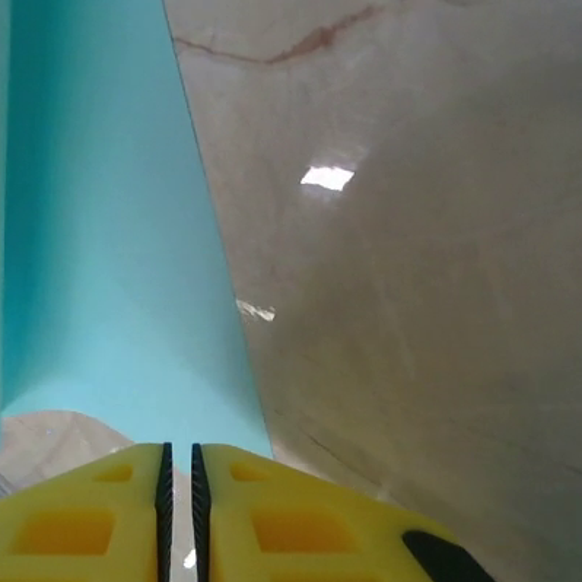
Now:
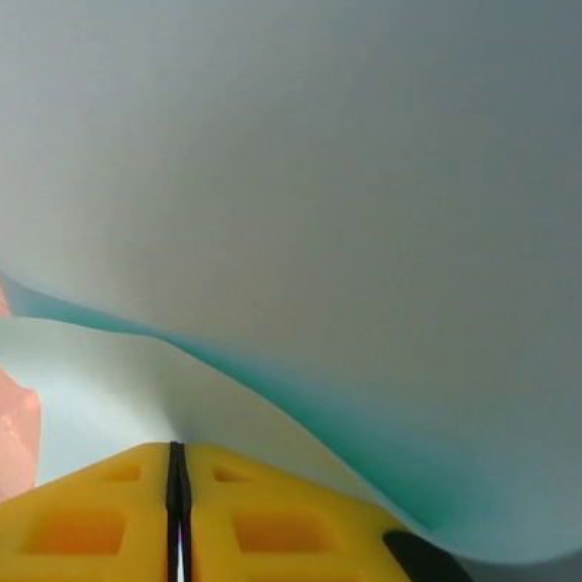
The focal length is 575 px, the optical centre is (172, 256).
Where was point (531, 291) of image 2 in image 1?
out of view
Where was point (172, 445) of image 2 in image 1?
on the gripper
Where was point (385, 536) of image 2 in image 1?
on the gripper
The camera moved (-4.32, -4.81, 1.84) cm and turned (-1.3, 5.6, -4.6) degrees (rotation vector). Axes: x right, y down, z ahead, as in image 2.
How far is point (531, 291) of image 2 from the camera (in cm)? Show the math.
In image 1: out of view, so can't triangulate
Estimated depth ~ 4.4 cm
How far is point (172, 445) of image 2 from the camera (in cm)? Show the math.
In image 1: it moves with the camera, so can't triangulate
Estimated depth ~ 8.6 cm
